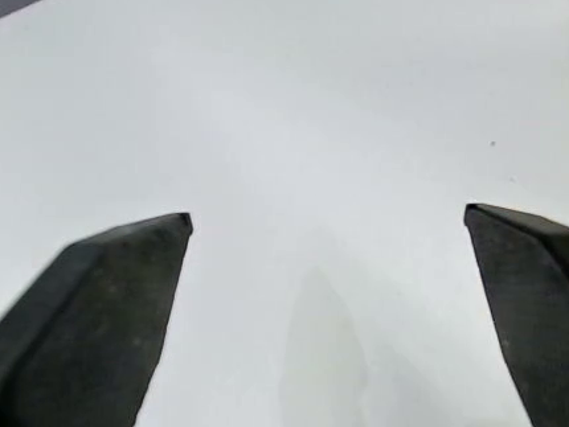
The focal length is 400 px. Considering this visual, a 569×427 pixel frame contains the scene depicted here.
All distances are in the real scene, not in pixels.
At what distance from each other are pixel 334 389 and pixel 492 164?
0.368 feet

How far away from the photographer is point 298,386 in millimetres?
128

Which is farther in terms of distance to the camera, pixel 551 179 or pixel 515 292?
pixel 551 179

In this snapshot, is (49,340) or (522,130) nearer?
(49,340)

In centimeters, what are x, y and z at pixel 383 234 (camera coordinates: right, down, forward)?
(3.9, 0.8, 15.4)

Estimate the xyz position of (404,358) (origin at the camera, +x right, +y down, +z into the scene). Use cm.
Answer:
(3.8, 4.6, 12.7)

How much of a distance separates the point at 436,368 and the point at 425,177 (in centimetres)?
7.8

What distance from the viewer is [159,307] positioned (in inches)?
3.37

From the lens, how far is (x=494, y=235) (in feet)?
0.273

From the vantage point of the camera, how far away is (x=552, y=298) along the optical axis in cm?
6.3

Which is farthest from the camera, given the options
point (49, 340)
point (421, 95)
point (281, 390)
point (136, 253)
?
point (421, 95)

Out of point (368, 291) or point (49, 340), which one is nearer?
point (49, 340)

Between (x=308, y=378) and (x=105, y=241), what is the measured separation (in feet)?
0.278

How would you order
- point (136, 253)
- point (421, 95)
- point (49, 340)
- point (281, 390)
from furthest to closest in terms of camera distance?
point (421, 95), point (281, 390), point (136, 253), point (49, 340)

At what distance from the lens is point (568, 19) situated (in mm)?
216

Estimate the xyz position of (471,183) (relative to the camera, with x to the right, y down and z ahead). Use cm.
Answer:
(7.7, -1.3, 16.1)

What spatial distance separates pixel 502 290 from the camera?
0.262ft

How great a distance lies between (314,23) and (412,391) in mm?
225

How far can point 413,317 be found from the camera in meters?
0.134

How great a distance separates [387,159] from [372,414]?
0.341 ft

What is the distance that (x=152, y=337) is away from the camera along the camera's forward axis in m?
0.082

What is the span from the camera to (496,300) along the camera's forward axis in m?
0.082

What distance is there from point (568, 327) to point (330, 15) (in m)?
0.249
